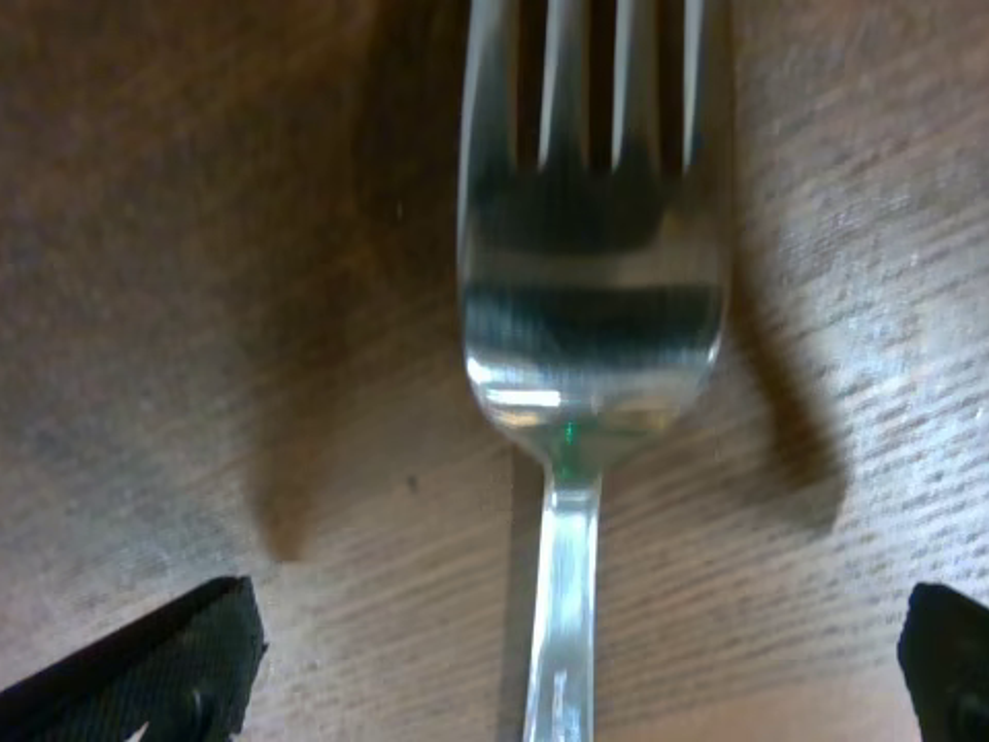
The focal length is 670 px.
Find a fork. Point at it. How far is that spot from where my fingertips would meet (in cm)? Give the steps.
Where the fingertips would meet: at (573, 614), depth ≈ 9.5 cm
Fork: at (592, 246), depth ≈ 7.2 cm
Ahead = object depth − fingertip depth = 7.2 − 9.5 = -2.3 cm
Right of the fingertips ≈ 0.2 cm
Down from the fingertips ≈ -4.8 cm
Distance = √(ahead² + right² + down²) = √((-2.3)² + 0.2² + (-4.8)²) = 5.3 cm
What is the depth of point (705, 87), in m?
0.070
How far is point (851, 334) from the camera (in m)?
0.088
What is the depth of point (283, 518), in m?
0.097
